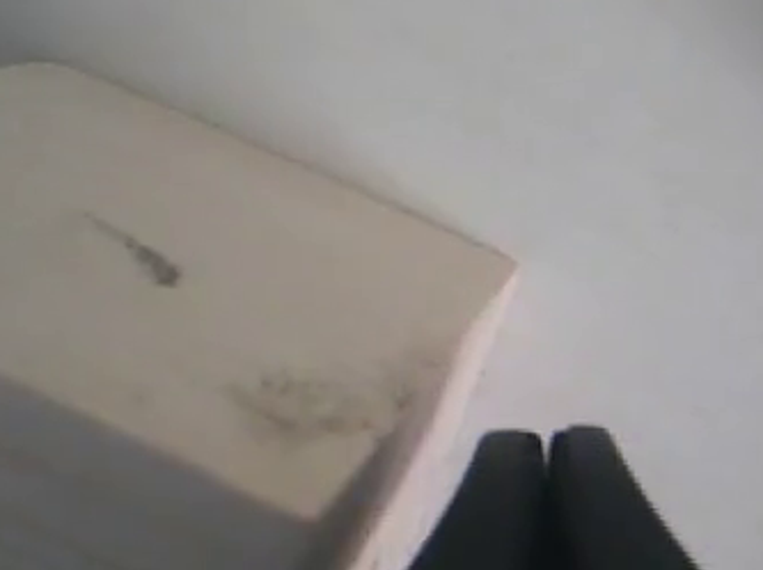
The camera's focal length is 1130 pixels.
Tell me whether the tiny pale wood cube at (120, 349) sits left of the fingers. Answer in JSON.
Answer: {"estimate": true}
